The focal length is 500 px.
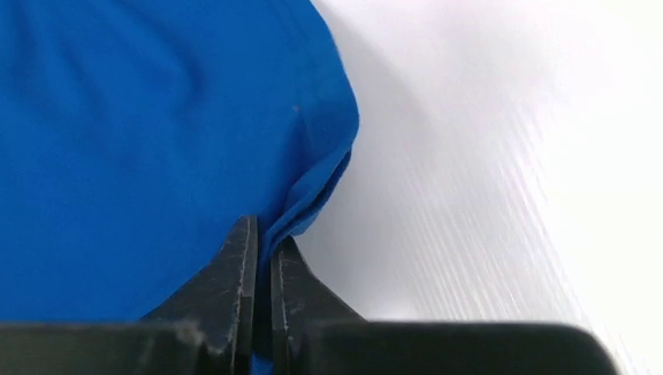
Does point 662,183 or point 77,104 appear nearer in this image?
point 662,183

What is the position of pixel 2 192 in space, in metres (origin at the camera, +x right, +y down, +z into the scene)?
(-0.205, 0.003, 0.288)

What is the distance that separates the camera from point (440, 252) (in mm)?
270

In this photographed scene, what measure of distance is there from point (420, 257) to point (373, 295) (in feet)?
0.109

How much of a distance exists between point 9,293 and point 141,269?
3.50 inches

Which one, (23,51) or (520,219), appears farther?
(23,51)

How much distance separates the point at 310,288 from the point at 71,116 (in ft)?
0.822

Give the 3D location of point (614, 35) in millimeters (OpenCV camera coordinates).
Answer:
(136, -74, 256)

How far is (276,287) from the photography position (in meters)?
0.100

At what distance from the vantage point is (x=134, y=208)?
0.901 feet

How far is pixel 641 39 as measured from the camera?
0.253m

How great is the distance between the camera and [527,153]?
262 millimetres

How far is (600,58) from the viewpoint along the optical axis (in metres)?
0.257

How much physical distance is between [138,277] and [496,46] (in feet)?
0.753

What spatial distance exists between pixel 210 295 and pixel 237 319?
0.50 inches

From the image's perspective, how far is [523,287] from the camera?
25.9 cm

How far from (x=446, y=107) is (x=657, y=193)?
105 mm

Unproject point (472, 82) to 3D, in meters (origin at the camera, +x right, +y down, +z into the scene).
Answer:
(0.073, -0.055, 0.271)

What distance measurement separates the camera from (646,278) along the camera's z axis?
247mm

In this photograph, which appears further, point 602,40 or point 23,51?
point 23,51

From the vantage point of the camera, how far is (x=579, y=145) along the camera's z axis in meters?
0.257
